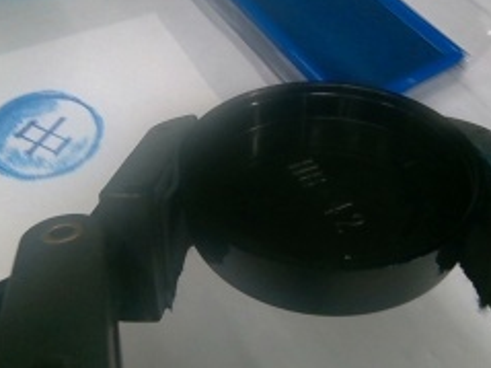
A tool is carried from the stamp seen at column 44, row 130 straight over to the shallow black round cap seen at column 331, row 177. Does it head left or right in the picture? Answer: right
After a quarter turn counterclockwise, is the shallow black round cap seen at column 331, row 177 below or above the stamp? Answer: above
